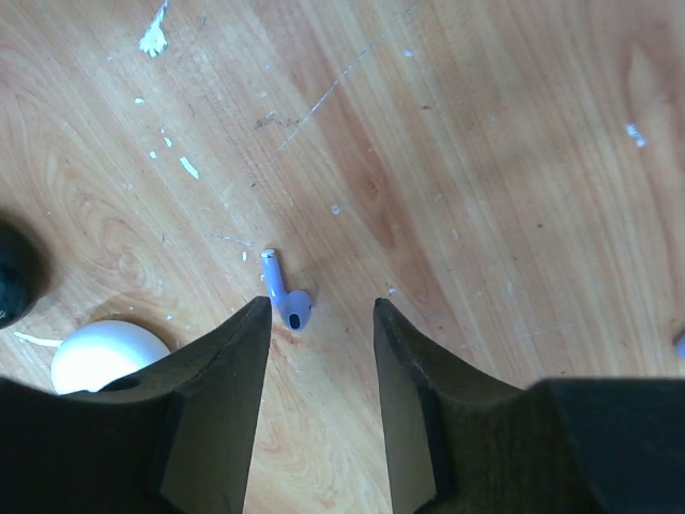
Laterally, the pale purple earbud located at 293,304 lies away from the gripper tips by 1.1 cm to the left.
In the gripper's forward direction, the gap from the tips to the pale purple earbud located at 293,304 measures 0.9 cm.
